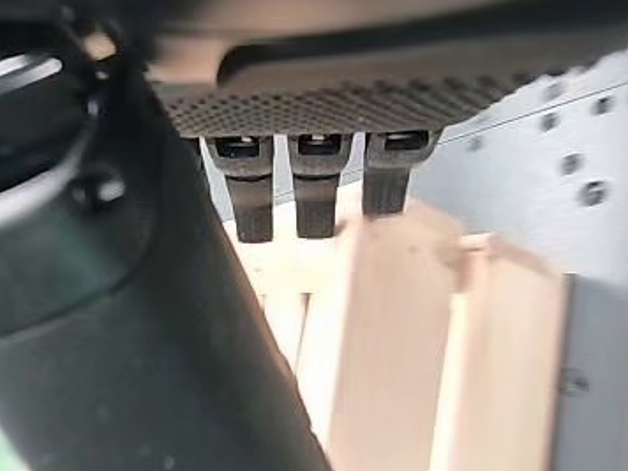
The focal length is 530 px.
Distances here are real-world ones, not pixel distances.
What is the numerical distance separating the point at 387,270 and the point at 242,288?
0.123 meters

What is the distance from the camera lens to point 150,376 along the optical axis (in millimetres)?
62

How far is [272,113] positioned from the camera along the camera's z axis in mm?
80

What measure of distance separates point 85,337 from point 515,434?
20.8 cm

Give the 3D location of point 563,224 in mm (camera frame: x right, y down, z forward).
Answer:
(129, -4, 298)

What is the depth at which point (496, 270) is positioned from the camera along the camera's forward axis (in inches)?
8.91

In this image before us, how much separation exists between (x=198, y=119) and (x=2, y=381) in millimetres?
46

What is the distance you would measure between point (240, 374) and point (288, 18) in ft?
0.143

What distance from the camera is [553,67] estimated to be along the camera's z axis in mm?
67

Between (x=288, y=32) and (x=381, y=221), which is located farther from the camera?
(x=381, y=221)

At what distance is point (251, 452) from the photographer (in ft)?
0.241

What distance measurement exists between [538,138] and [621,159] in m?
0.048

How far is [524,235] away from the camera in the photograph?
1.024 ft

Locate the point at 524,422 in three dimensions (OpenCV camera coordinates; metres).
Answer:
(0.087, 0.078, 0.227)

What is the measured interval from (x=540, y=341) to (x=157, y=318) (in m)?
0.221

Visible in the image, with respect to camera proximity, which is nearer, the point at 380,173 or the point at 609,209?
the point at 380,173

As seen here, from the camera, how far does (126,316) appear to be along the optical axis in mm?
59

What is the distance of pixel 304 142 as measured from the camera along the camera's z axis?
0.460 ft

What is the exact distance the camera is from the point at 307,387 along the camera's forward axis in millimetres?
171

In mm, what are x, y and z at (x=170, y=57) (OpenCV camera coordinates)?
(-15, -19, 57)

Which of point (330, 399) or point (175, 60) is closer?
point (175, 60)

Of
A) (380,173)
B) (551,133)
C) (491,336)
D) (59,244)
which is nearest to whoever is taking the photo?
(59,244)

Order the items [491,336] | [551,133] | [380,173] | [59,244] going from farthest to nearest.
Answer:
1. [551,133]
2. [491,336]
3. [380,173]
4. [59,244]
